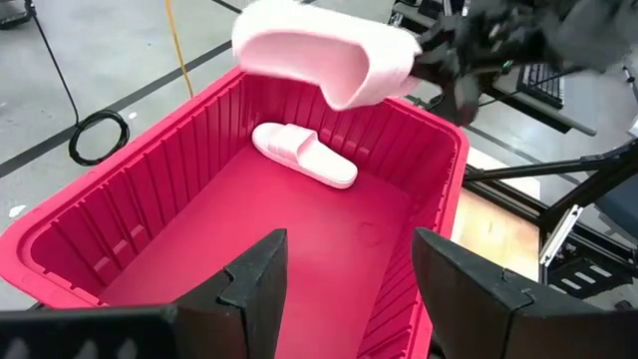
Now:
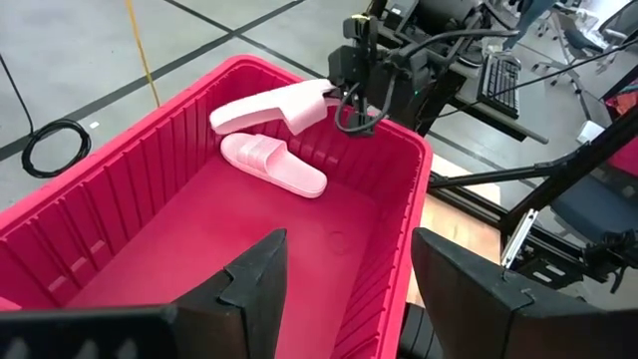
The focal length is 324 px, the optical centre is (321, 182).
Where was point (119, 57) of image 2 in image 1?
[155, 49]
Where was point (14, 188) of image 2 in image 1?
[62, 175]
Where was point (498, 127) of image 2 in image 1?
[540, 118]
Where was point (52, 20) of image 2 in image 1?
[96, 15]
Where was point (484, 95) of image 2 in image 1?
[525, 84]
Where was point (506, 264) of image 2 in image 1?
[545, 262]
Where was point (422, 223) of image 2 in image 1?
[456, 217]
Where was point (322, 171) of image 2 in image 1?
[353, 161]
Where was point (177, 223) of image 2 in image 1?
[211, 210]
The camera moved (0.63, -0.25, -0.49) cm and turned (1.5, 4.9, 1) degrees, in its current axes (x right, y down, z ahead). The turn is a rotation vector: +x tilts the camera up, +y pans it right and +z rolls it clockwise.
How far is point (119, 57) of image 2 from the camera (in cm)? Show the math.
Same point in image 1: (155, 49)
Lens distortion: small
Without the rotation = (155, 49) rotated by (-1.5, -4.9, -1) degrees = (118, 56)
Parallax in x = 118 - 119 = -1 px, too small to triangulate
Depth by eye ~ 213.8 cm
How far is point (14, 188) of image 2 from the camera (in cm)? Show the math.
Same point in image 1: (62, 175)
Lens distortion: small
Without the rotation = (62, 175) rotated by (-1.5, -4.9, -1) degrees = (13, 188)
Parallax in x = 13 - 14 = -1 px, too small to triangulate
Depth by eye ~ 139.3 cm
